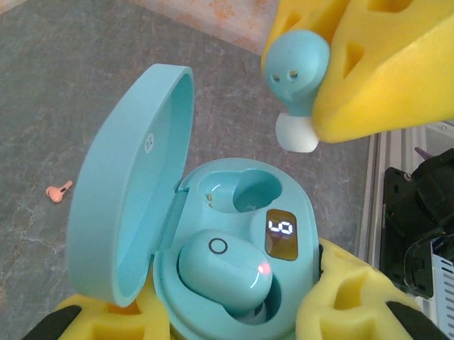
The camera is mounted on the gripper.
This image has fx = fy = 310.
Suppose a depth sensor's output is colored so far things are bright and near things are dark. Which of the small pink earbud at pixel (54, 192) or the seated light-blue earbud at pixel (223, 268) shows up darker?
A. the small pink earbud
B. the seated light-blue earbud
B.
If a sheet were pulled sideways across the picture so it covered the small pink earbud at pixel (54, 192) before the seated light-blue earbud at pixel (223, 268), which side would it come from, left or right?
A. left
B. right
A.
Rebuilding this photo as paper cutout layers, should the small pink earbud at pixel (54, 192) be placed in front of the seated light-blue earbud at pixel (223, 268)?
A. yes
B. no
B.
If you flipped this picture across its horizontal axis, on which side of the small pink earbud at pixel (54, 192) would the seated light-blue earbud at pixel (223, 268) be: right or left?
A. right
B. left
A.
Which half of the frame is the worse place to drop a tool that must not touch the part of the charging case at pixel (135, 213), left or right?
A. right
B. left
B.
